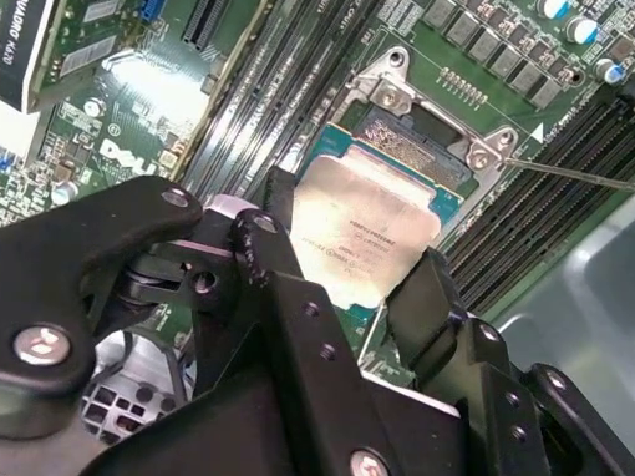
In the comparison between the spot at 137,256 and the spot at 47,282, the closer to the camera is the spot at 47,282.
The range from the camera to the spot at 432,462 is 77 mm.
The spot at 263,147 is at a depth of 210 mm.
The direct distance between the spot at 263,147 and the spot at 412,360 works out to 117 mm.
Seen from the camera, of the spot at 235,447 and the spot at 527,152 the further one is the spot at 527,152.
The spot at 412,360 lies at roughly 130 mm from the camera.
